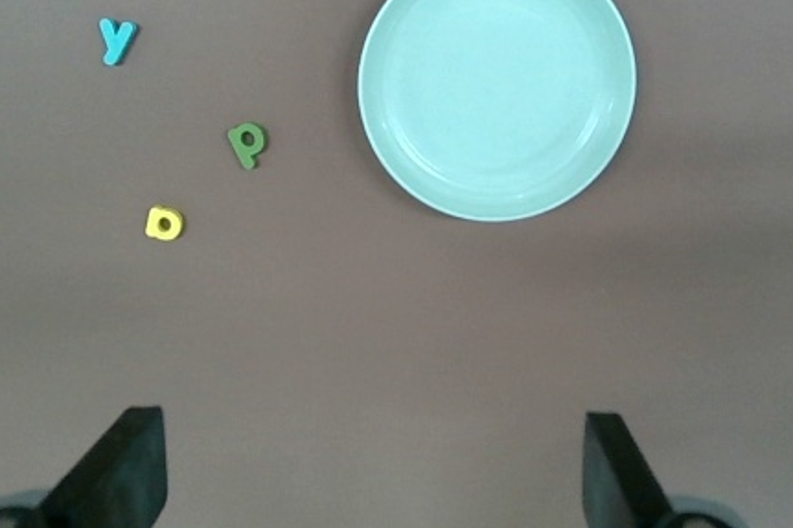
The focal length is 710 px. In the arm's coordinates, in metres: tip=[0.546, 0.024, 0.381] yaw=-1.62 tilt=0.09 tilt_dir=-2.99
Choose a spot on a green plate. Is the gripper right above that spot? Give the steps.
Green plate: at (499, 81)
Going straight down, the gripper lands at: (398, 145)
Offset right in the image ≈ 0.075 m
Offset up in the image ≈ 0.046 m
Image right, in the arm's axes = (cos(yaw), sin(yaw)) = (cos(-1.62), sin(-1.62)) = (-0.049, -0.999)
Image up, in the arm's axes = (-sin(yaw), cos(yaw)) = (0.999, -0.049)
Move = offset right × image right + offset up × image up = 0.075 × (-0.049, -0.999) + 0.046 × (0.999, -0.049) = (0.042, -0.077) m
New position = tip + move = (0.546, 0.024) + (0.042, -0.077) = (0.588, -0.053) m
Length of the move = √(0.042² + (-0.077)²) = 0.088 m
Lined up (within 0.02 m)? 0.088 ≥ 0.02, so no
